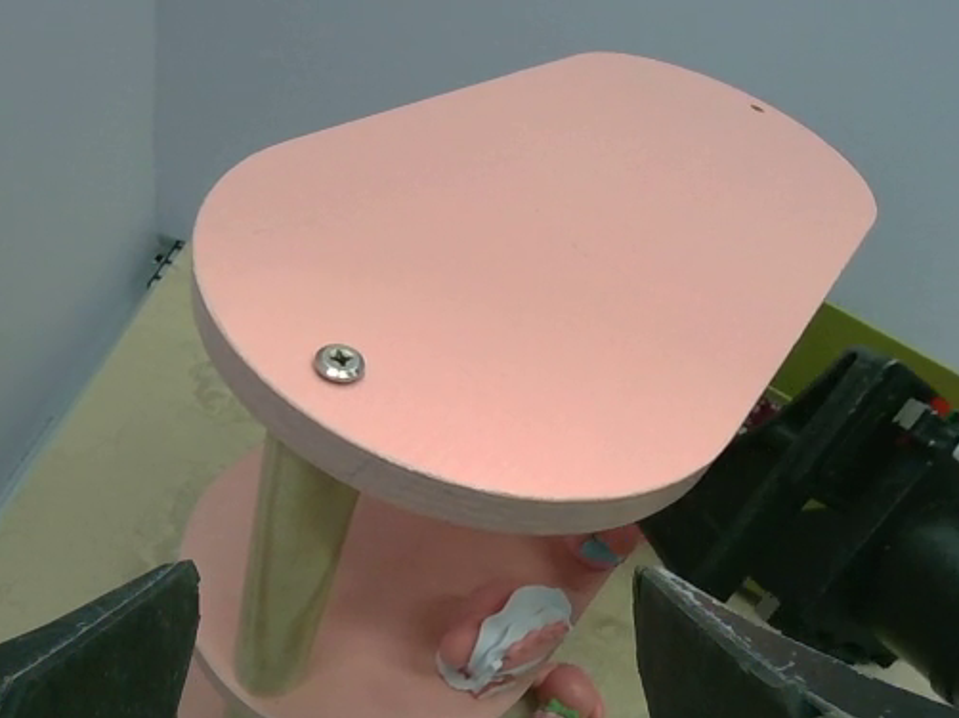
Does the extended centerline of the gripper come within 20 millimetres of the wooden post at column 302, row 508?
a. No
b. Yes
a

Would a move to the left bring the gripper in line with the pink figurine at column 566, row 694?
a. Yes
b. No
b

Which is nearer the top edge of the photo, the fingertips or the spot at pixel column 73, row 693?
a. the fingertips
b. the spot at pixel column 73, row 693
a

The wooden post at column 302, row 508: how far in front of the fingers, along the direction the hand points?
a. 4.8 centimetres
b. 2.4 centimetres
a

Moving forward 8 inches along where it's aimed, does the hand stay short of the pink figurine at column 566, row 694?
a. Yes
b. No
b

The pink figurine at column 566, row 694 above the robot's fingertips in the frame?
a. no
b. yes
a

